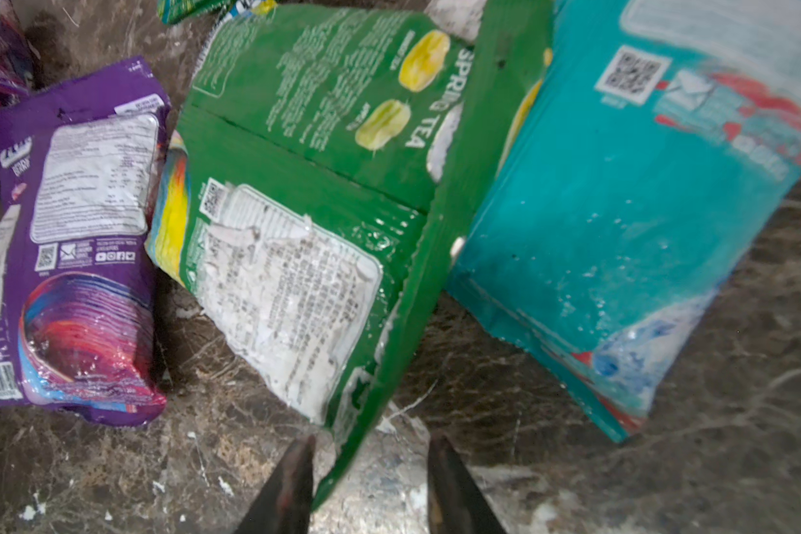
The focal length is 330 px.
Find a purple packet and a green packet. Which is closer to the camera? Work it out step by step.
Purple packet: at (64, 299), depth: about 15.0 cm
Green packet: at (348, 127), depth: about 9.2 cm
Comparison: 9.2 < 15.0
Answer: green packet
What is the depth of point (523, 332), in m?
0.103
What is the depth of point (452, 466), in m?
0.079
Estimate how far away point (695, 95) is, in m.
0.080
